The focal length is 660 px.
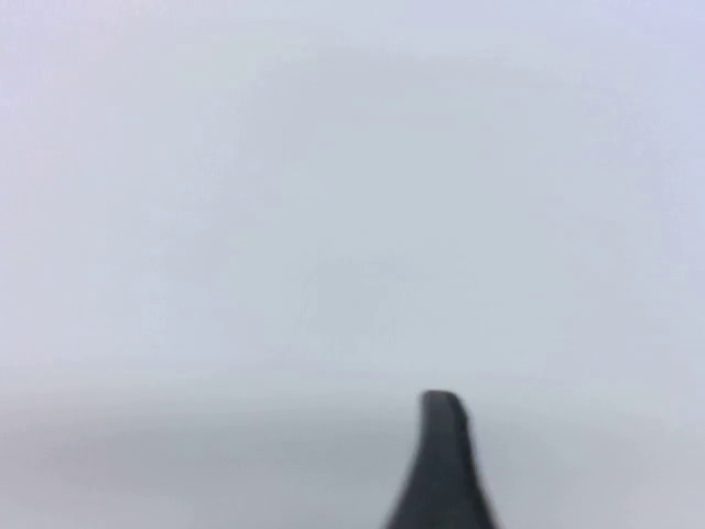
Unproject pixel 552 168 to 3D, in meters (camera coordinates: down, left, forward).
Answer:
(-0.030, -0.057, 0.188)

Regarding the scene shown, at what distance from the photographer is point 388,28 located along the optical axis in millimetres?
190

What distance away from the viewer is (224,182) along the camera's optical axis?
185mm

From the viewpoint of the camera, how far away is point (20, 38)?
187 millimetres

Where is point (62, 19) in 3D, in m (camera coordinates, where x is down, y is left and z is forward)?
(-0.072, 0.080, 0.188)

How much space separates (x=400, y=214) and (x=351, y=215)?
13 mm

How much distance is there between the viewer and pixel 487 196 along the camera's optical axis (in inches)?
7.33

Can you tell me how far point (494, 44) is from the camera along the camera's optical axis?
0.628 ft

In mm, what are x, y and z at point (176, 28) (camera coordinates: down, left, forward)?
(-69, 48, 189)

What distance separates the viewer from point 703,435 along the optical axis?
182 millimetres

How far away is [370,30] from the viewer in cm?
19.0

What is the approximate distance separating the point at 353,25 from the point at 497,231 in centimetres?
7.1

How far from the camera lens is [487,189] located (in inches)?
7.34

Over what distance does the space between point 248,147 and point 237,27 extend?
35mm

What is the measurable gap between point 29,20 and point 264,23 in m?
0.066

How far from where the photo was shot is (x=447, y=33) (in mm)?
191
